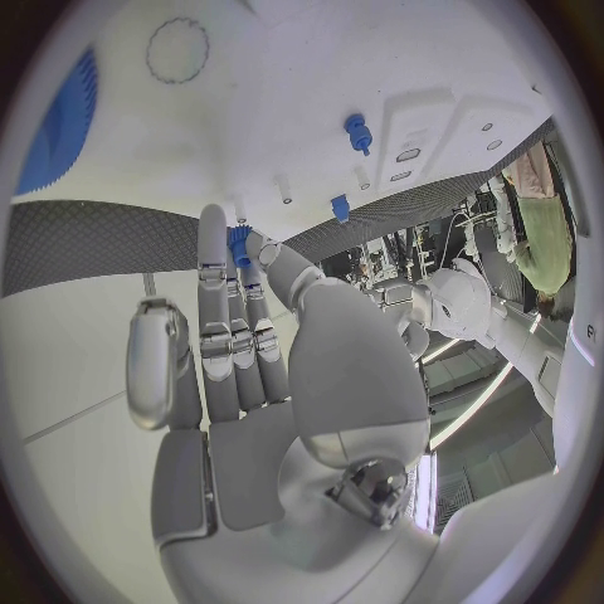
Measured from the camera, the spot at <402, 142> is 100 millimetres away.
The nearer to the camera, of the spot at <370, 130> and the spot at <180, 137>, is the spot at <180, 137>.
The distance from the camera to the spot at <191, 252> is 211 millimetres.
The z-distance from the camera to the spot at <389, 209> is 294 millimetres.
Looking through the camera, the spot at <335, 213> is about 195 millimetres away.
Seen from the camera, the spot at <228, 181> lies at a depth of 112 millimetres.
